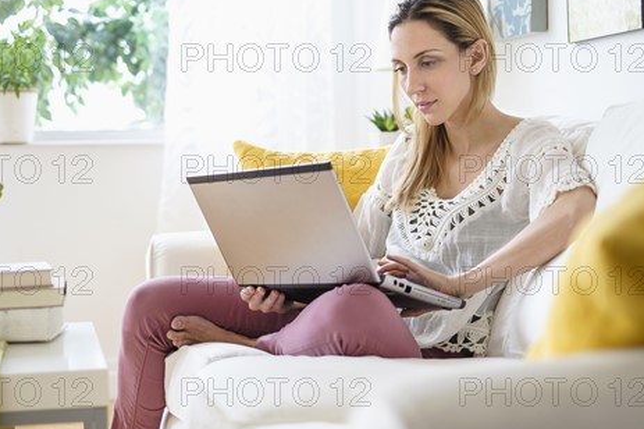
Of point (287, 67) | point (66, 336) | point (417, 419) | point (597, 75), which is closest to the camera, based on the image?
point (417, 419)

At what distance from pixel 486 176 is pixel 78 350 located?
86 centimetres

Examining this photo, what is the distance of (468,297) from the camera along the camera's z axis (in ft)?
6.77

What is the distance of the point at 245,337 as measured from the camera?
229 cm

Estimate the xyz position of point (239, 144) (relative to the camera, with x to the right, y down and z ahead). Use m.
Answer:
(-0.22, -0.19, 3.04)

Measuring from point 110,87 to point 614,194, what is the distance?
2.86 meters

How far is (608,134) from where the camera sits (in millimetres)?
2015

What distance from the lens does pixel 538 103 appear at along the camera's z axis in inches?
123

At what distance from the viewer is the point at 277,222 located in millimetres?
2004

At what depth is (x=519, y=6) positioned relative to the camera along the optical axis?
10.3 feet

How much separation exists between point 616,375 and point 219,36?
3306 millimetres

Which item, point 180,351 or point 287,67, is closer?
point 180,351

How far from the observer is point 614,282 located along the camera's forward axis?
0.89 meters

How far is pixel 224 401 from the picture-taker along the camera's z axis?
1.71m

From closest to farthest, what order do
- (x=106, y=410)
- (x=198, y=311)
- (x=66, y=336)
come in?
(x=106, y=410) → (x=66, y=336) → (x=198, y=311)

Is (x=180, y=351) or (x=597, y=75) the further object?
(x=597, y=75)

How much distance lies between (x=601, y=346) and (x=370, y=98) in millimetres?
3266

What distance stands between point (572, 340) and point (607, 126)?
117 cm

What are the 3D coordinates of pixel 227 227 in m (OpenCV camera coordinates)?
(-0.18, 0.03, 2.14)

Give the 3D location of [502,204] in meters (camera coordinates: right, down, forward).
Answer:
(0.35, -0.02, 2.13)

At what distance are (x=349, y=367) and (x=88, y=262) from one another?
2495mm

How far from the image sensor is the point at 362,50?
424 cm

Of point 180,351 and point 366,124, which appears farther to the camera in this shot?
point 366,124
